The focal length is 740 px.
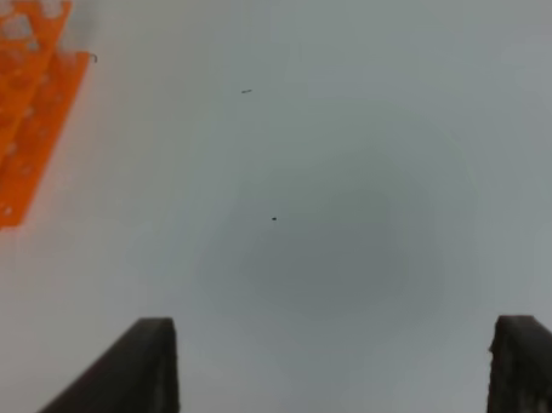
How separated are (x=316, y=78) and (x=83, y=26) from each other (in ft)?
0.639

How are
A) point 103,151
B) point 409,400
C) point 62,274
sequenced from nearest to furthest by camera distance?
point 409,400 < point 62,274 < point 103,151

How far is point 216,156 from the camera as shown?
498mm

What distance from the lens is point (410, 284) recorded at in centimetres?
42.9

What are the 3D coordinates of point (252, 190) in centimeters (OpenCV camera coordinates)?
(-1.5, -1.0, 47.9)

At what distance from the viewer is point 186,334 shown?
41.6cm

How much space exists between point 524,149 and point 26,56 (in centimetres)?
33.5

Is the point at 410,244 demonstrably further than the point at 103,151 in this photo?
No

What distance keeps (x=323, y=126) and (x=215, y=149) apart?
0.077 m

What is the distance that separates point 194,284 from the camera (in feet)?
1.431

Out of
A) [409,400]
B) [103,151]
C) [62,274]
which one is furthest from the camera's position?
[103,151]

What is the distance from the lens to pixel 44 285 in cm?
44.1

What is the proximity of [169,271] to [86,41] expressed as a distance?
23.2 cm

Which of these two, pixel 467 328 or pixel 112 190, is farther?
pixel 112 190

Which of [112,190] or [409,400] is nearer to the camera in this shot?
[409,400]

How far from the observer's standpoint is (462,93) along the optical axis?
1.728 ft

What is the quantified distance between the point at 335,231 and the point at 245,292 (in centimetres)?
6.8

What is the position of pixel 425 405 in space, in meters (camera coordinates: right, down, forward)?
(0.077, 0.103, 0.384)

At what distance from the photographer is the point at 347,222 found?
0.459 meters

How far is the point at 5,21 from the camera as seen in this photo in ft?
1.685

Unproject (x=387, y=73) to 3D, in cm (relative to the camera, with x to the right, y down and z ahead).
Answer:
(8.3, -9.9, 54.4)

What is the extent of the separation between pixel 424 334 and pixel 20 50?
0.315m

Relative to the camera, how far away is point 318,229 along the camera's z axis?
45.6 cm
